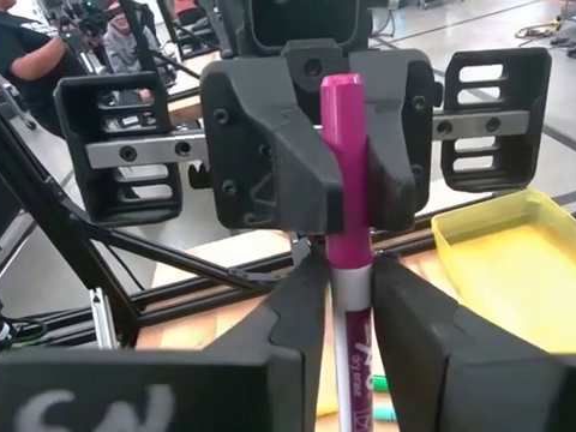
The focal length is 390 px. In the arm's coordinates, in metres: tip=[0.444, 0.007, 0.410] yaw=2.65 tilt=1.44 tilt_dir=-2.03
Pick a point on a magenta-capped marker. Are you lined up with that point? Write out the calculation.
Magenta-capped marker: pixel (342, 95)
Going straight down, the gripper lands at: (345, 280)
Error right in the image ≈ 0.009 m
Error up in the image ≈ 0.013 m
Image right, in the arm's axes = (cos(yaw), sin(yaw)) = (cos(2.65), sin(2.65)) = (-0.882, 0.472)
Image up, in the arm's axes = (-sin(yaw), cos(yaw)) = (-0.472, -0.882)
Move = error right * image right + error up * image up = 0.009 * (-0.882, 0.472) + 0.013 * (-0.472, -0.882) = (-0.014, -0.007) m
New position = tip + move = (0.444, 0.007) + (-0.014, -0.007) = (0.430, 0.000) m
Length of the move = sqrt((-0.014)^2 + (-0.007)^2) = 0.016 m
Lined up (within 0.02 m)? 0.016 < 0.02, so yes
